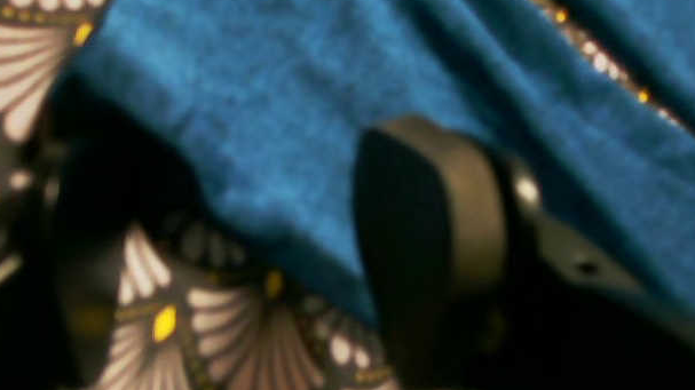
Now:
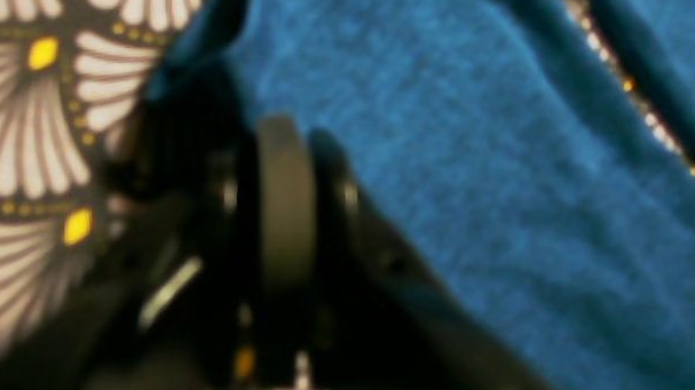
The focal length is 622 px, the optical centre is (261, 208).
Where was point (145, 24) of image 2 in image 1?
[35, 5]
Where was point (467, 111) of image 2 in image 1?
[384, 57]
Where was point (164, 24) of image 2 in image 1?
[55, 4]
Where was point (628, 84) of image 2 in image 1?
[560, 15]
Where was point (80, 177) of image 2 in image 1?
out of view
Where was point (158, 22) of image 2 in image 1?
[48, 2]
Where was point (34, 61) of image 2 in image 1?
out of view
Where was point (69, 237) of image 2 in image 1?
out of view
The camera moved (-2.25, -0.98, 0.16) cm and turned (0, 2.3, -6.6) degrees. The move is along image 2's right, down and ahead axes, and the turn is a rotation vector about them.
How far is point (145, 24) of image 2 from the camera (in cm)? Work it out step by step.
In image 1: (35, 5)
Lens distortion: small
Without the rotation = (35, 5) rotated by (0, -2.3, 6.6) degrees = (32, -24)
Parallax in x = 32 − 145 = -113 px
Pixels from centre = 32 − 261 = -229 px
Depth = (focal length × move right − pixels from centre × move ahead) / parallax = (622 × (-2.25) − (-229) × 0.16) / (-113) = (-1399.5 − (-36.64)) / (-113) = -1362.86 / (-113) = 12.1 cm
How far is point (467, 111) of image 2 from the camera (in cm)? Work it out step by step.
In image 1: (384, 57)
Lens distortion: small
Without the rotation = (384, 57) rotated by (0, -2.3, 6.6) degrees = (375, 72)
Parallax in x = 375 − 467 = -92 px
Pixels from centre = 375 − 261 = 114 px
Depth = (focal length × move right − pixels from centre × move ahead) / parallax = (622 × (-2.25) − 114 × 0.16) / (-92) = (-1399.5 − 18.24) / (-92) = -1417.74 / (-92) = 15.4 cm
